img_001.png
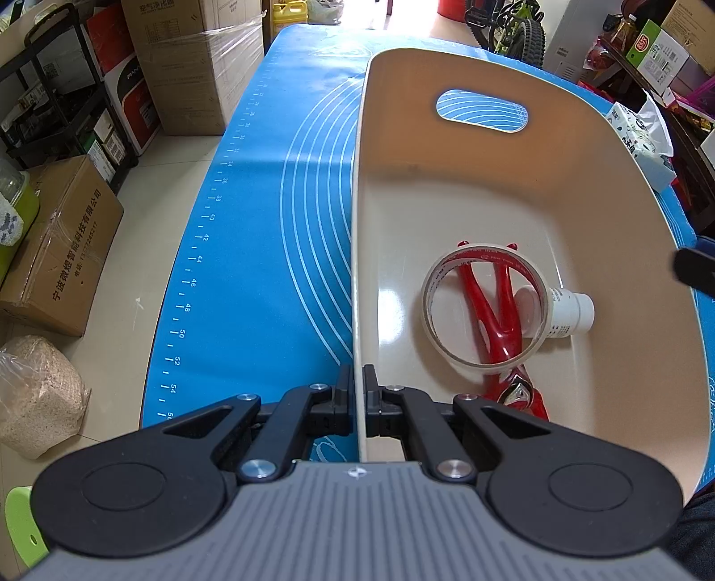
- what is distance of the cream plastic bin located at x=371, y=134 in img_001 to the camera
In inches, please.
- 9.4 inches
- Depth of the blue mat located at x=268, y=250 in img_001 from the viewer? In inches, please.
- 9.6 inches
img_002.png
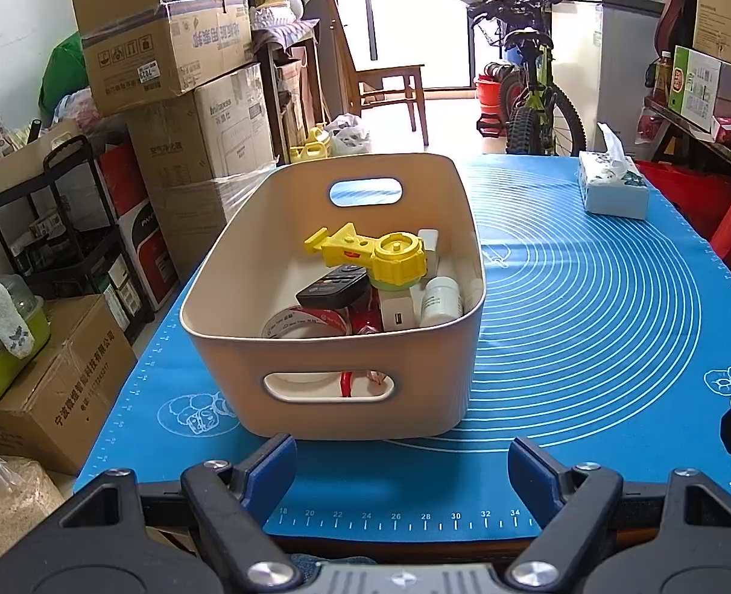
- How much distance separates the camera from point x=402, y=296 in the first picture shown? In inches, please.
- 9.2 inches
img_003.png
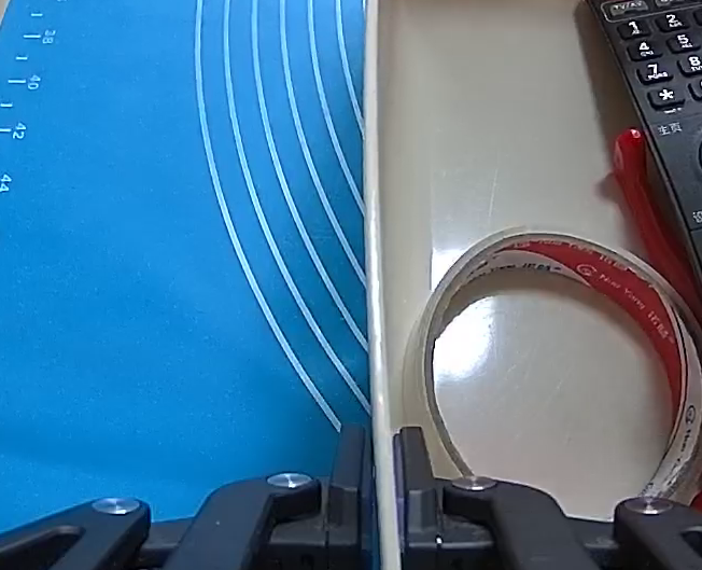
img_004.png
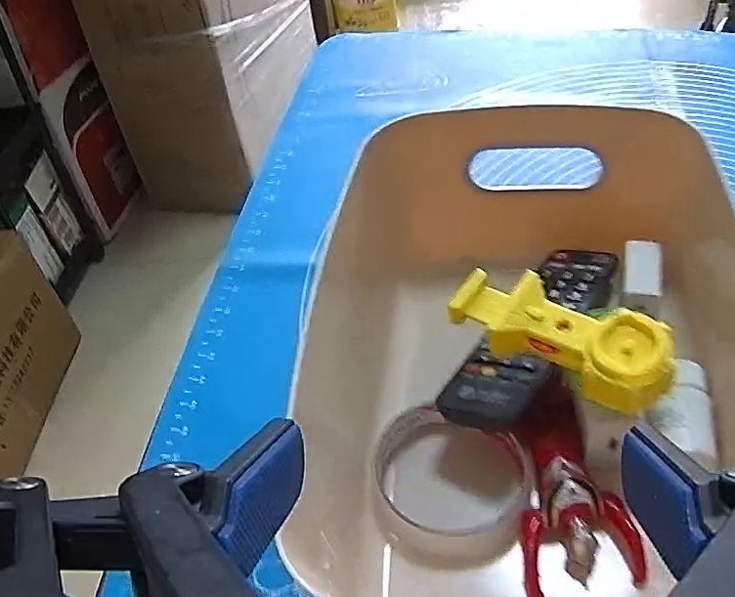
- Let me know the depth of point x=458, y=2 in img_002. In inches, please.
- 53.1 inches
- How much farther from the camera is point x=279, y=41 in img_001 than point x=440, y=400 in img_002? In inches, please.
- 3.9 inches
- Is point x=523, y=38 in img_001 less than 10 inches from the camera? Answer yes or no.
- No
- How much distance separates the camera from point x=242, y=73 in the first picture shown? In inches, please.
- 33.4 inches
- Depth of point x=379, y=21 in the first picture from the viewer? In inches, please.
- 54.9 inches
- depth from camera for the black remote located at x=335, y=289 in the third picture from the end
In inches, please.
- 15.4 inches
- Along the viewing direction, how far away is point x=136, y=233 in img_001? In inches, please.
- 29.5 inches
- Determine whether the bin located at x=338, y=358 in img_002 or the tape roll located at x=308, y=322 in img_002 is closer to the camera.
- The bin
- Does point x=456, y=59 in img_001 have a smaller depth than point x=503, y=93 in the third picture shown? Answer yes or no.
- Yes
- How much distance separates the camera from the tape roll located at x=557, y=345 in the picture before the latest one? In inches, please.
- 8.9 inches
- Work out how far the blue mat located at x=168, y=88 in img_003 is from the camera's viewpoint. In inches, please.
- 10.1 inches
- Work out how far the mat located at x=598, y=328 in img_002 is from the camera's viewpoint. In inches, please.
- 15.4 inches
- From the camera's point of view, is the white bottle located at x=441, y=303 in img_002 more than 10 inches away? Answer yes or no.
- Yes
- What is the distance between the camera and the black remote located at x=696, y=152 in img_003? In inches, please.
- 8.5 inches
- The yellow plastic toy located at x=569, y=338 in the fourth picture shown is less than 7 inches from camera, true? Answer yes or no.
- No
